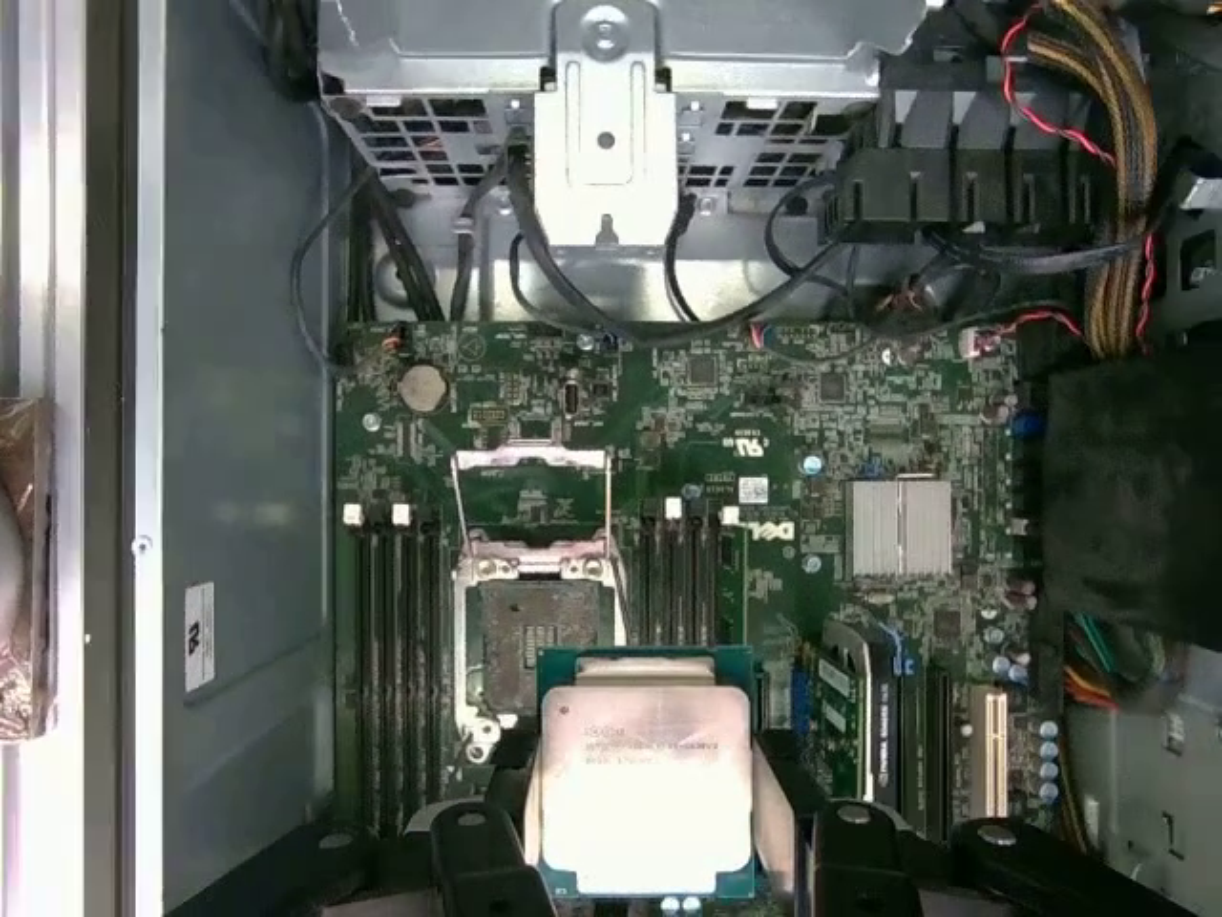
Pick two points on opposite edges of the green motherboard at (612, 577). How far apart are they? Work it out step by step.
Actual size ≈ 30.1 cm
Opposite edges: (335, 579), (1010, 576)
Size in pixels = √((1010 − 335)² + (579 − 576)²) = 675 px
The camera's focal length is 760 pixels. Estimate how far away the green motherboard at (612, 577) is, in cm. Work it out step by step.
Depth = focal length × actual size / size in pixels = 760 × 30.1 / 675 = 33.9 cm
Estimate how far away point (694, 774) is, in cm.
15.4
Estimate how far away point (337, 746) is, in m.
0.33
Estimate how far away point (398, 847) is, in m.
0.11
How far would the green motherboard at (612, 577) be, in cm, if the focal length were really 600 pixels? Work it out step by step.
Depth = focal length × actual size / size in pixels = 600 × 30.1 / 675 = 26.8 cm
